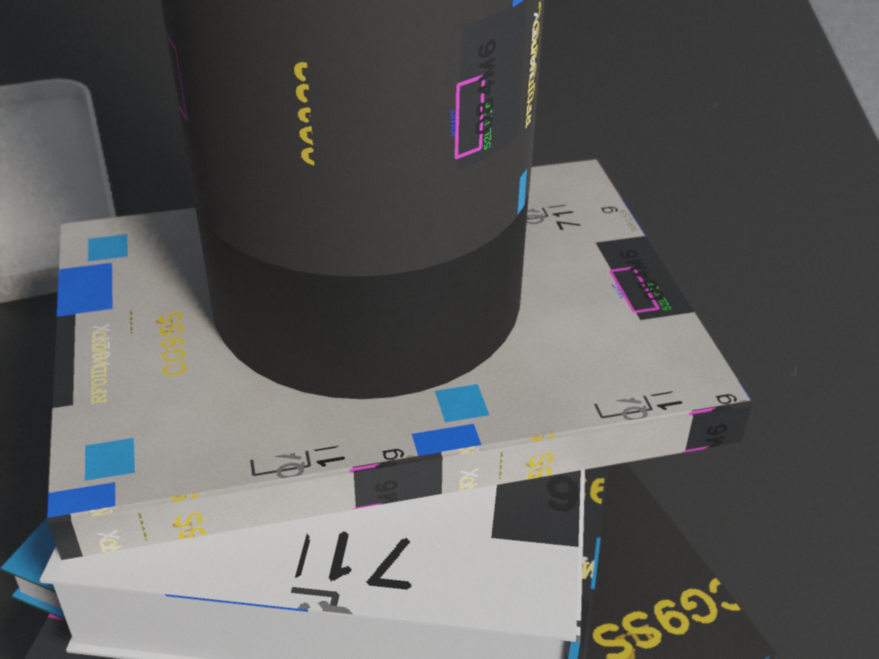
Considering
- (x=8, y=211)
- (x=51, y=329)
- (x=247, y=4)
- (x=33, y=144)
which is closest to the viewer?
(x=247, y=4)

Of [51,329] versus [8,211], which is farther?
[8,211]

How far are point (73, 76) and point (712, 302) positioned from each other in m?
0.386

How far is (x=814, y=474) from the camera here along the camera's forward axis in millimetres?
400

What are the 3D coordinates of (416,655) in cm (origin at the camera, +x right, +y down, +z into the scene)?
(-0.5, 7.7, 25.8)

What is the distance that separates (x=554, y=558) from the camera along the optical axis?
10.22 inches

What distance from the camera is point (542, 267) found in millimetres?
322

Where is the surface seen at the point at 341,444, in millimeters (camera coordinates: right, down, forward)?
(-24, 28, 267)

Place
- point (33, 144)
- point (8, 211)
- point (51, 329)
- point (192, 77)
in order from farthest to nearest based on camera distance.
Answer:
point (33, 144) → point (8, 211) → point (51, 329) → point (192, 77)

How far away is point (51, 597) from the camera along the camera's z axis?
295mm

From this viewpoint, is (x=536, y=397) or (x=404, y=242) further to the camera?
(x=536, y=397)

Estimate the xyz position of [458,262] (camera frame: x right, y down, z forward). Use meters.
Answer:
(0.005, -0.016, 0.260)

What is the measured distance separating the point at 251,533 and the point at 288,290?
60 mm

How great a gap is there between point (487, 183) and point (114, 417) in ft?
0.362

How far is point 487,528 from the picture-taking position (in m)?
0.266

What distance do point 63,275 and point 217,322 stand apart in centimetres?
5.6

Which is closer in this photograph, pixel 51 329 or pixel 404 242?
pixel 404 242

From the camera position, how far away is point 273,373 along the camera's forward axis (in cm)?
28.1

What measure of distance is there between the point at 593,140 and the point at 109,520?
390 mm

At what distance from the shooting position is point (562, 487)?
276 mm

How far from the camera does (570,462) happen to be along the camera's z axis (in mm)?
278

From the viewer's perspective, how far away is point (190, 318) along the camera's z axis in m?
0.302

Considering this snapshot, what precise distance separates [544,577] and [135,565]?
9.6 cm
